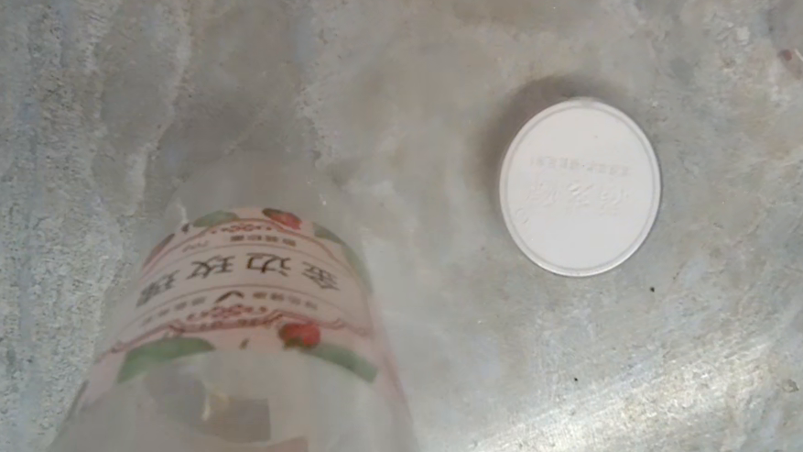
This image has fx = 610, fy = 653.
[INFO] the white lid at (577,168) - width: 6.2 centimeters.
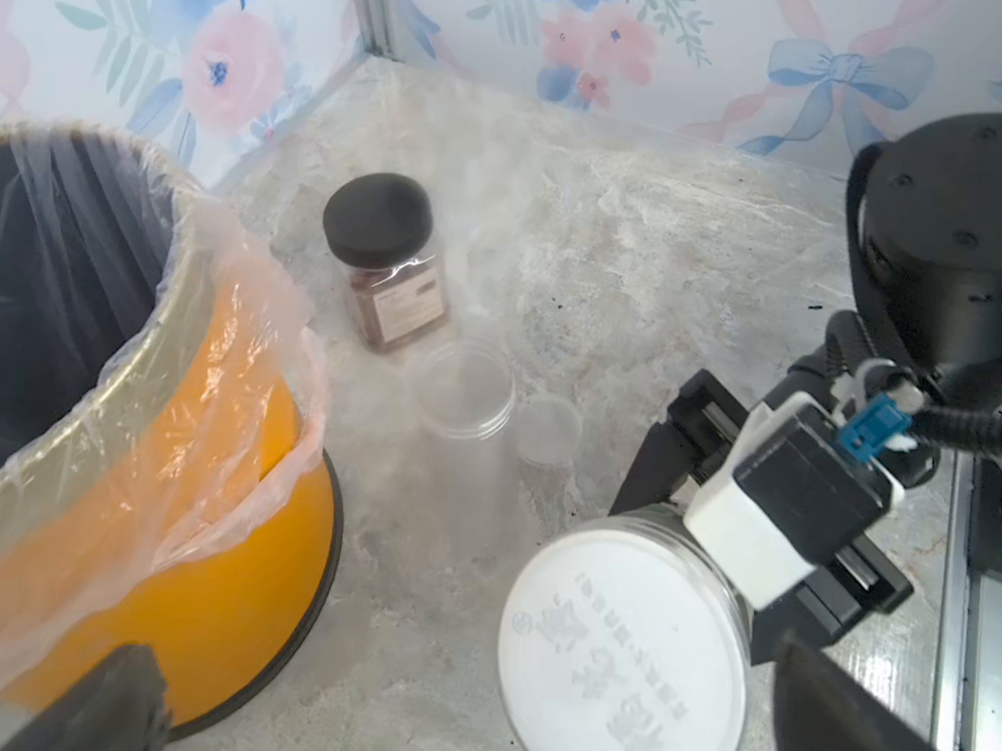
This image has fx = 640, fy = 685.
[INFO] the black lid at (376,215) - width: 8.2 centimeters.
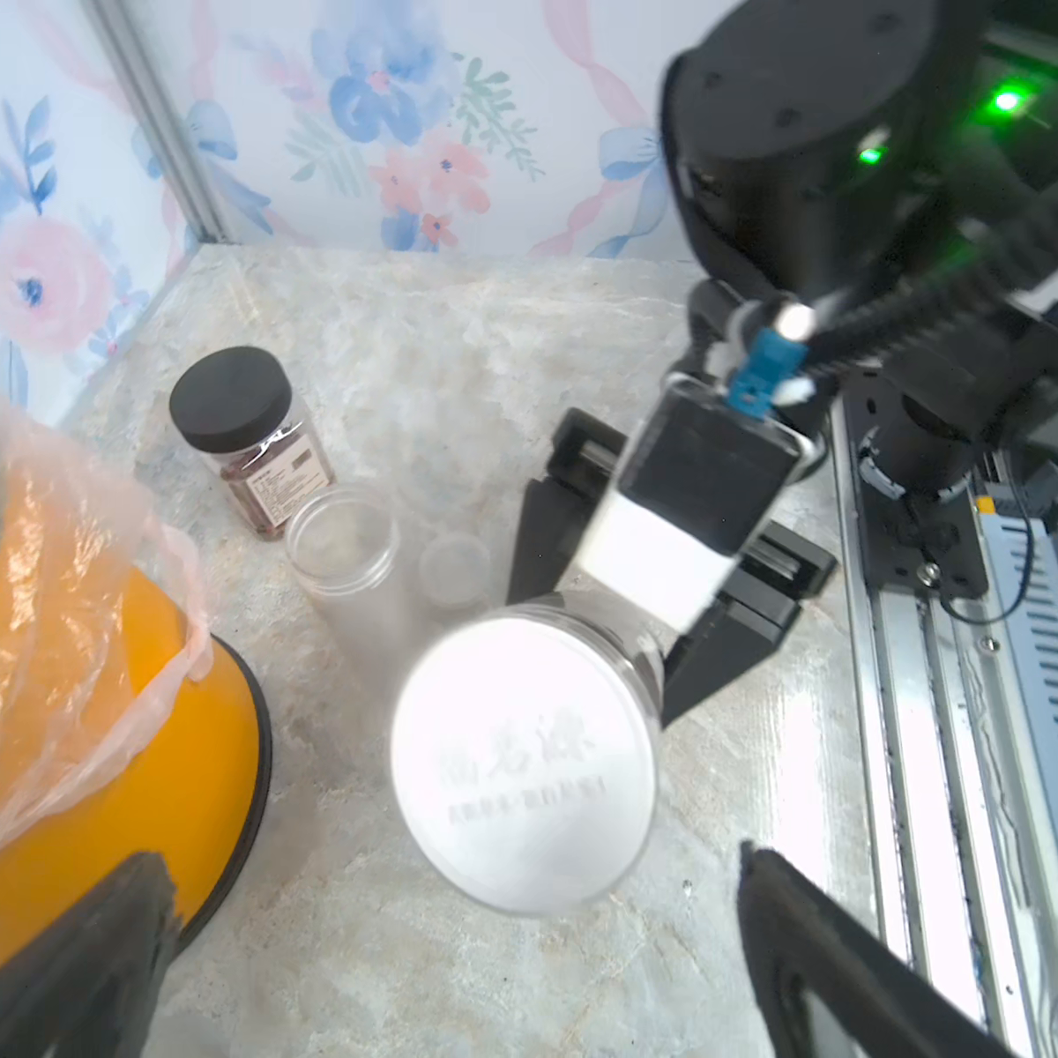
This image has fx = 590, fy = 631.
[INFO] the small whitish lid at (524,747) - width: 6.0 centimeters.
